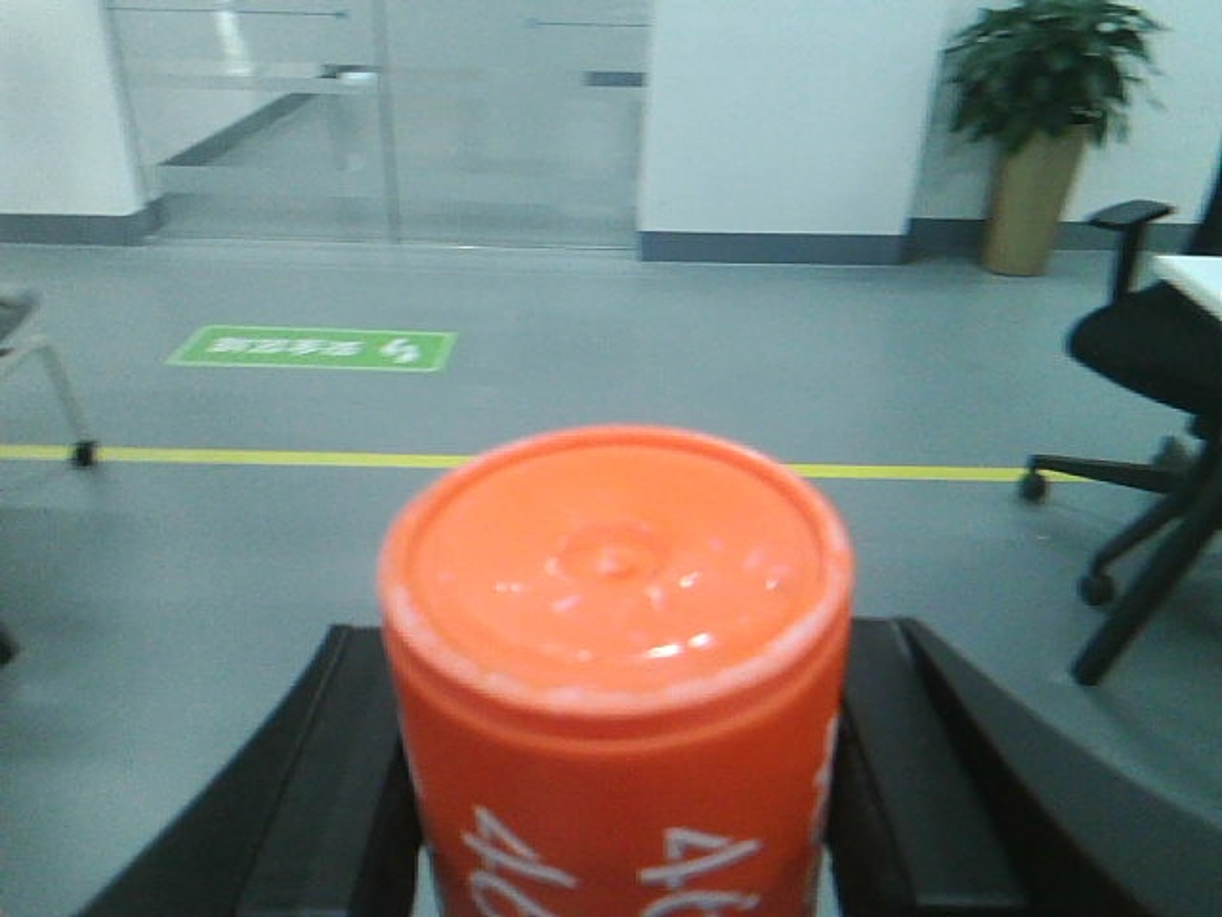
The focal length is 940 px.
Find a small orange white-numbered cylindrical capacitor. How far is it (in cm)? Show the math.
Position in the image: (615, 612)
Edge pixels: (392, 671), (844, 671)
Apparent span = 844 − 392 = 452 px
Actual span ≈ 4.1 cm
Depth = focal length × actual span ÷ apparent span = 940 × 4.1 ÷ 452 = 8.5 cm
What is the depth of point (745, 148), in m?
3.264
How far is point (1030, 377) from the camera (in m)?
2.649
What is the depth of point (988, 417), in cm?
242.2
